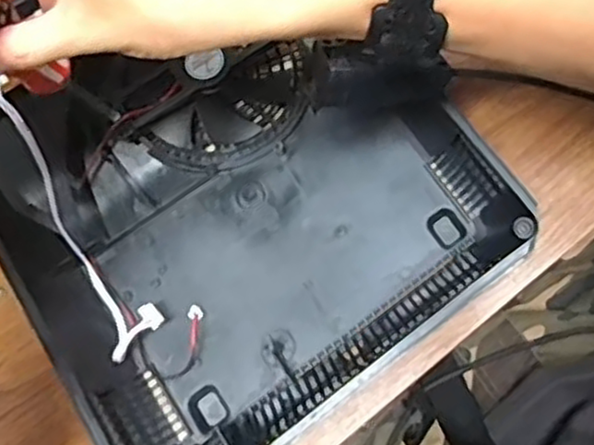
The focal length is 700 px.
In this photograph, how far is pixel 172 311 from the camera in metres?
0.473

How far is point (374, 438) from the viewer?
57.2 cm

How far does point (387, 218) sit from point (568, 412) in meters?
0.203

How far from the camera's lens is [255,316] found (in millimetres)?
462

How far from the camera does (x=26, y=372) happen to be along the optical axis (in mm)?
505

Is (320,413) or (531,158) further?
(531,158)

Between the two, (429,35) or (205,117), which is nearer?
(429,35)

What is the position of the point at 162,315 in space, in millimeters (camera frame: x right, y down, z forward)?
(-78, 54, 463)

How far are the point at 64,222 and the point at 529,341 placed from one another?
0.361 meters

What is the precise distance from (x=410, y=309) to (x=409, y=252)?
3.6 centimetres

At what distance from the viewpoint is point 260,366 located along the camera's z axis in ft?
1.502

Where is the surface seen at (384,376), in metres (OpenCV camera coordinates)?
(0.057, 0.097, 0.462)

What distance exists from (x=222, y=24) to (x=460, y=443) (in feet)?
1.232

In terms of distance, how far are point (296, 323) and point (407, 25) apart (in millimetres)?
223

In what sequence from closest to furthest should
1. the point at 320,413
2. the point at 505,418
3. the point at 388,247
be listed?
the point at 320,413 < the point at 388,247 < the point at 505,418

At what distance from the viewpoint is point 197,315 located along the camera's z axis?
1.519 feet

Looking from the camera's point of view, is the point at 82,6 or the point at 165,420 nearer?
the point at 82,6

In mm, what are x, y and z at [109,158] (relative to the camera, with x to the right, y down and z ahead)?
(-119, -44, 484)

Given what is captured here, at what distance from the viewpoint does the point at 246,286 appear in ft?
1.532

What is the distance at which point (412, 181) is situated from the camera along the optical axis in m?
0.456

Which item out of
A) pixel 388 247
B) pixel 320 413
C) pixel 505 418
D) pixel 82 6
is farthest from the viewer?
pixel 505 418

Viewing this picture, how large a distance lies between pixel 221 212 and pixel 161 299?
0.210 ft

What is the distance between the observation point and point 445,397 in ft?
1.853
